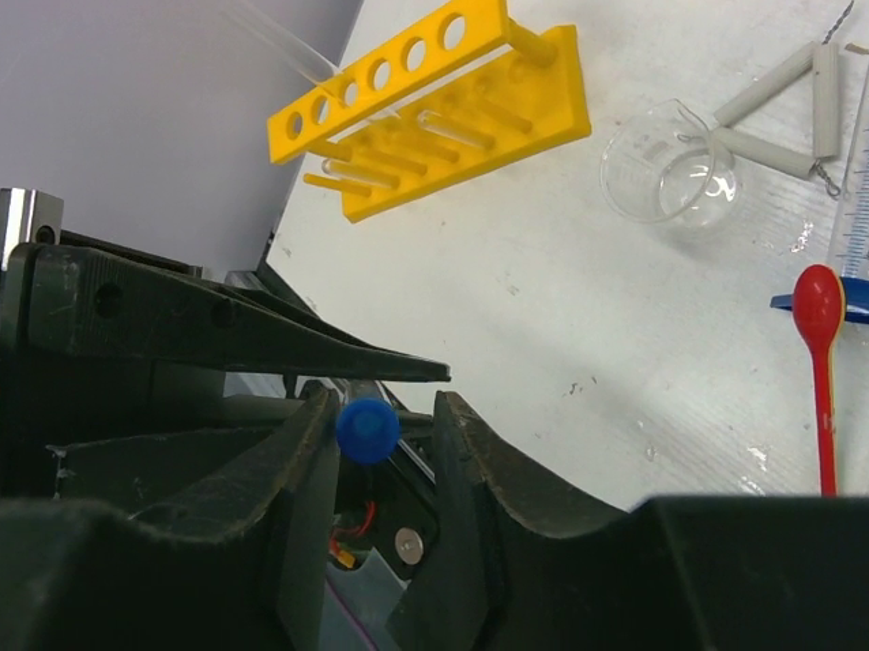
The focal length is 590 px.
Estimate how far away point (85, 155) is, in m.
0.517
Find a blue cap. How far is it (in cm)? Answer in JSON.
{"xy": [367, 420], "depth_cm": 12.4}
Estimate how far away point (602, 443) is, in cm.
38.6
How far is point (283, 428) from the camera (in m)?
0.110
